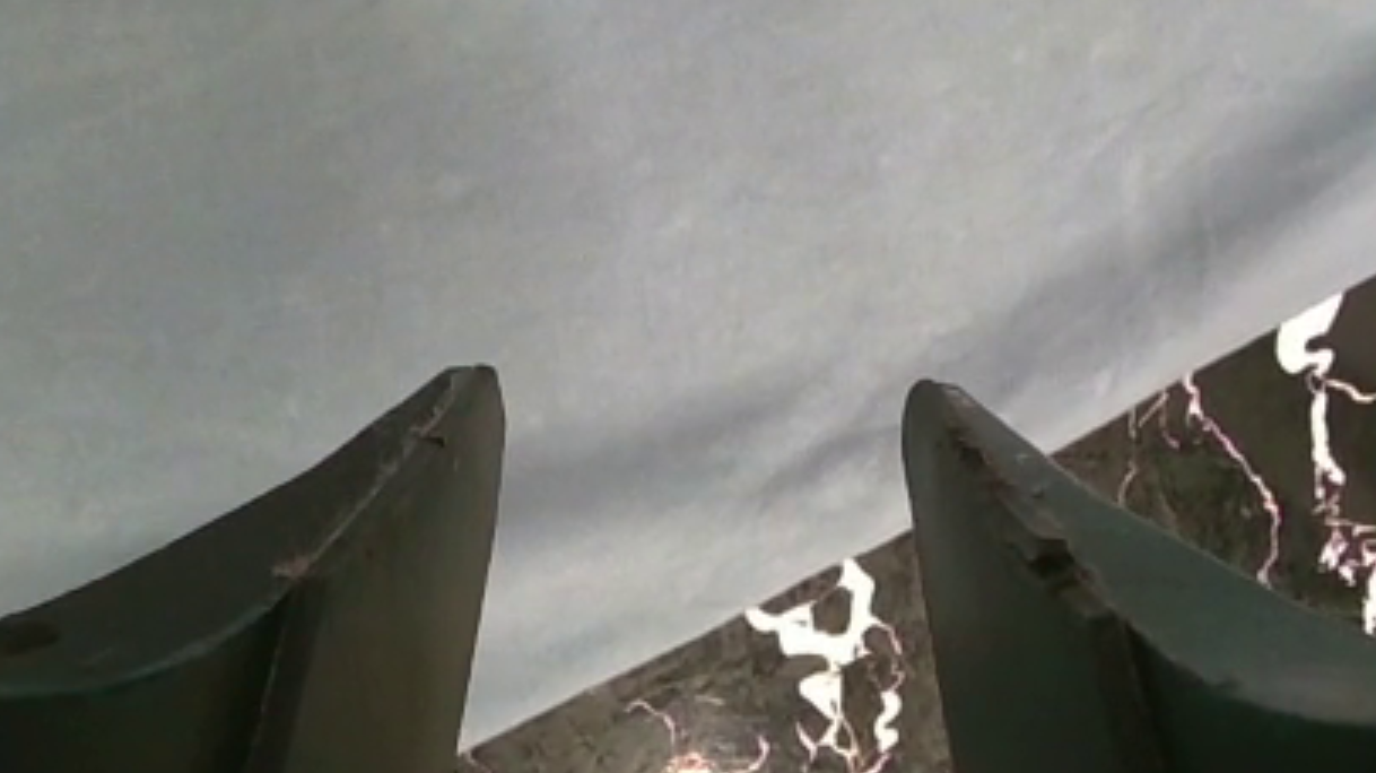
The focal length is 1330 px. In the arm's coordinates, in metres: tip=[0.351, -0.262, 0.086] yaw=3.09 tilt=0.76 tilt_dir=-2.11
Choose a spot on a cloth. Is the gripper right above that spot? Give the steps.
Cloth: at (1004, 25)
Where the gripper would land: (528, 273)
Error right in the image ≈ 0.086 m
Error up in the image ≈ 0.038 m
Image right, in the arm's axes = (cos(yaw), sin(yaw)) = (cos(3.09), sin(3.09)) = (-0.999, 0.052)
Image up, in the arm's axes = (-sin(yaw), cos(yaw)) = (-0.052, -0.999)
Move = error right * image right + error up * image up = 0.086 * (-0.999, 0.052) + 0.038 * (-0.052, -0.999) = (-0.088, -0.033) m
Goal = tip + move = (0.351, -0.262) + (-0.088, -0.033) = (0.263, -0.295) m
Length of the move = sqrt((-0.088)^2 + (-0.033)^2) = 0.094 m
Lined up (within 0.02 m)? 0.094 >= 0.02, so no
